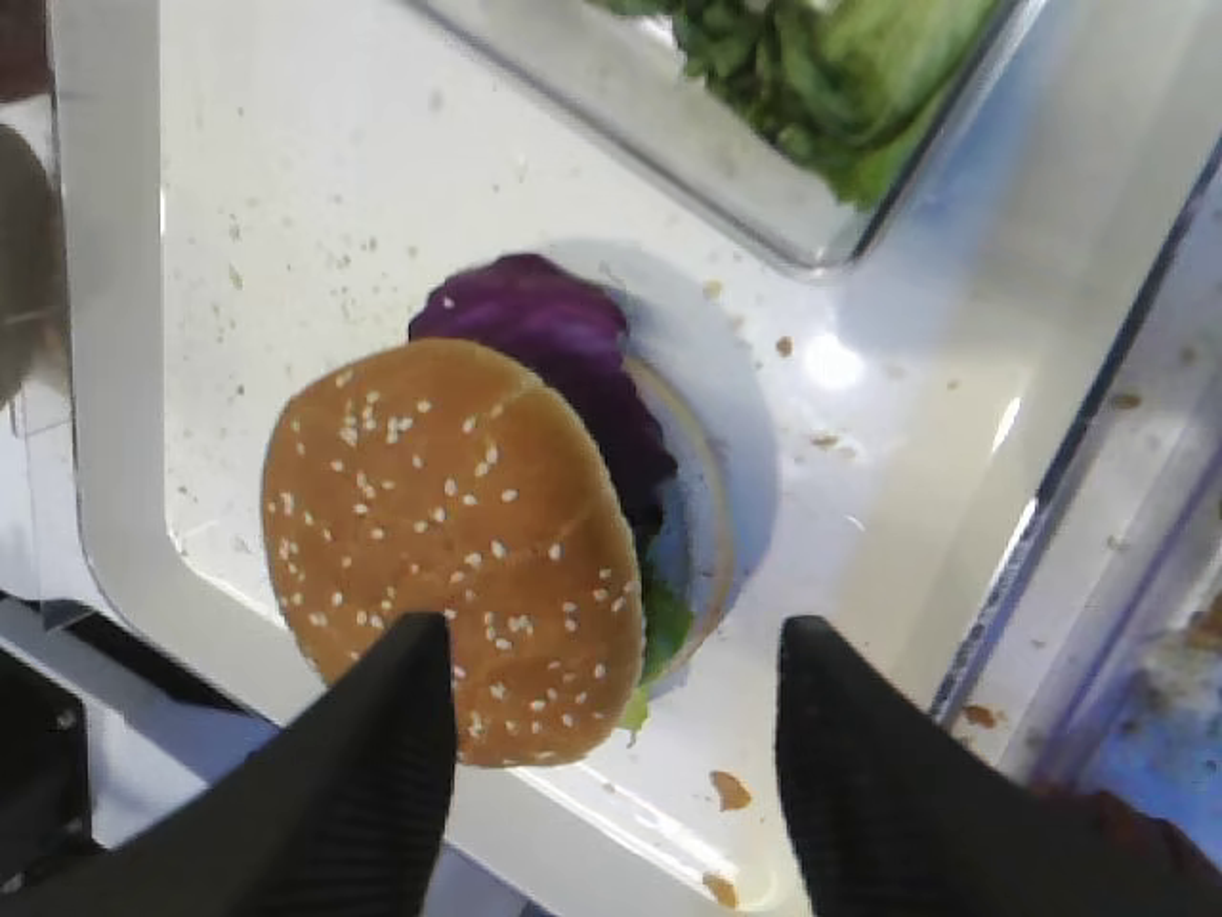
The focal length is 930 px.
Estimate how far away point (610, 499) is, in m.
0.168
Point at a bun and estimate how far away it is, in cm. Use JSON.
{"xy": [434, 482], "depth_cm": 16.6}
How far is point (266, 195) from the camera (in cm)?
25.0
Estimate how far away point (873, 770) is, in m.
0.083
